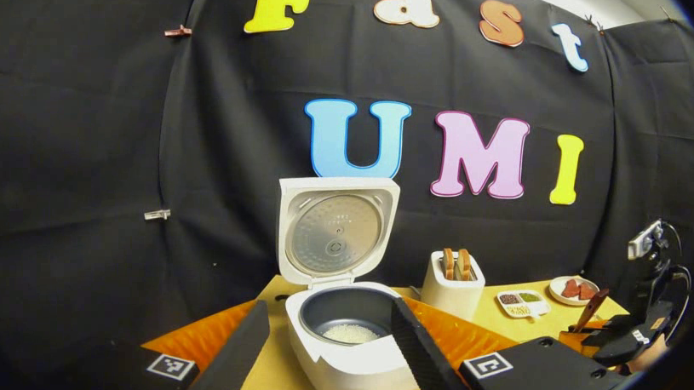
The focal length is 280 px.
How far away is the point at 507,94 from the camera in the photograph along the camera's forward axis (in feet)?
2.55

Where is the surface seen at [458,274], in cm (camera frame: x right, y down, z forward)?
(27.5, 22.2, 60.4)

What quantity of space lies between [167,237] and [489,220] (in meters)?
1.12

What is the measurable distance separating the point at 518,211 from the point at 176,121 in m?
1.25

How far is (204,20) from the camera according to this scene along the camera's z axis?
28.16 inches

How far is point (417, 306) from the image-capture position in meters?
0.14

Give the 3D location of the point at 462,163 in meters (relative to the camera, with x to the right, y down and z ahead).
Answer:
(0.376, -0.109, 0.821)

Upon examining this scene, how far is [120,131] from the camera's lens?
57.1 cm

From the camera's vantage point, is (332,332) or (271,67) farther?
(271,67)

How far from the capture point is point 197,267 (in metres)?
0.85

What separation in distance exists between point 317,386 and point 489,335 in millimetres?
385

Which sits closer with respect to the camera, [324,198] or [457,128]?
[324,198]

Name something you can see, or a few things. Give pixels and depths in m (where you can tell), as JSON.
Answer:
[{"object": "white toaster", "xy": [450, 284], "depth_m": 0.566}, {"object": "little white rice", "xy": [349, 334], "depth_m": 0.502}, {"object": "spoon", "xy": [589, 311]}, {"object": "white rice cooker", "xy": [356, 369], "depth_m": 0.266}]

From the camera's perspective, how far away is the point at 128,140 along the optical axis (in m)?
0.61

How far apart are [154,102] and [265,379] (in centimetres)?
93.6

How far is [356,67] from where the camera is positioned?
76.9cm

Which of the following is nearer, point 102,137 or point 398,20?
point 102,137

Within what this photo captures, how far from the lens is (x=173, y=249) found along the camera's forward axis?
812 mm
